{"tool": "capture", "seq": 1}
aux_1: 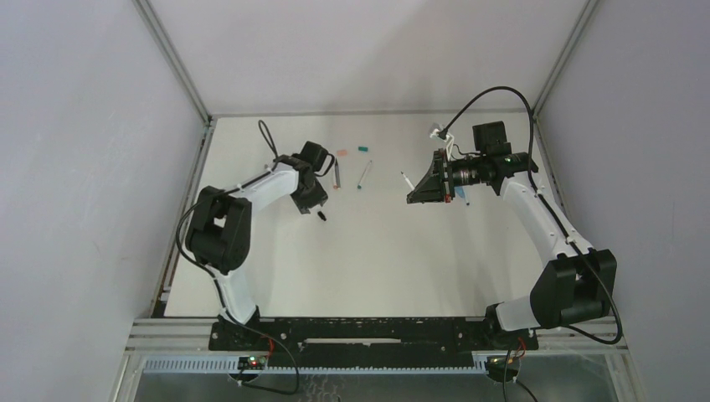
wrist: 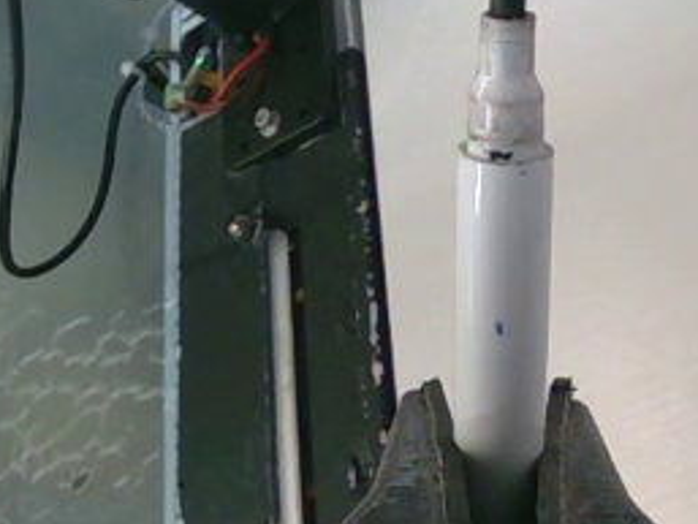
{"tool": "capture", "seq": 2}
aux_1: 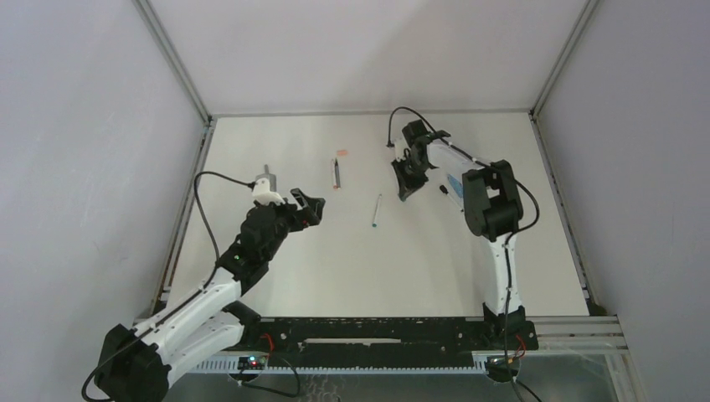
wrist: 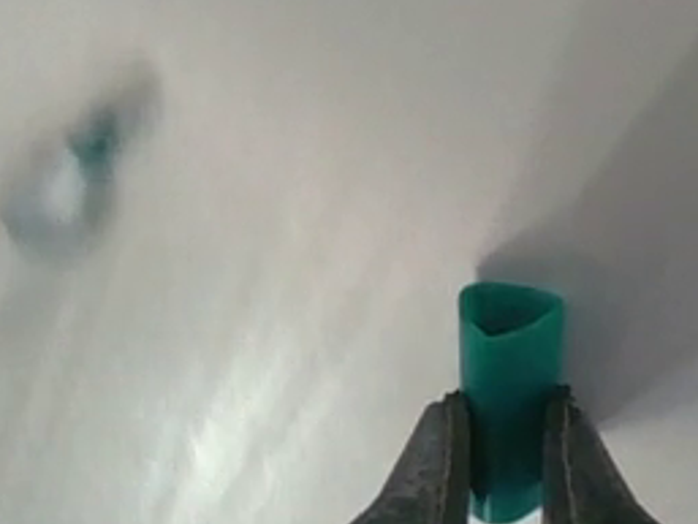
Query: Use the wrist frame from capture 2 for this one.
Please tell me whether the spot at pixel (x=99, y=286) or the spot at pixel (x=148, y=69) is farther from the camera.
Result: the spot at pixel (x=99, y=286)
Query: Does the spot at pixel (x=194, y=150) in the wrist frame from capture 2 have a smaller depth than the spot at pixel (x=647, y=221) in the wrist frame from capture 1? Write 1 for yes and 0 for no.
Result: 1
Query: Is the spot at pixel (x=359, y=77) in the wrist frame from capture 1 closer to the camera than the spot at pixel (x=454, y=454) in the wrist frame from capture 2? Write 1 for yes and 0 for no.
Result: 0
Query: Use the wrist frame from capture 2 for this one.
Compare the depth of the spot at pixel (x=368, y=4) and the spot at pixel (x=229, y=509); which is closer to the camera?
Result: the spot at pixel (x=368, y=4)
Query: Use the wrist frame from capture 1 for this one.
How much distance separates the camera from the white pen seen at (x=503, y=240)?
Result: 10.5 cm
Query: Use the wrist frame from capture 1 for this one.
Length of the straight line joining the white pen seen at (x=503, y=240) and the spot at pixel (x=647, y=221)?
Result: 34.9 cm
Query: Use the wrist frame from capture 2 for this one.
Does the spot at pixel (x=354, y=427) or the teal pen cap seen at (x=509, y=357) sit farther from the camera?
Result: the spot at pixel (x=354, y=427)
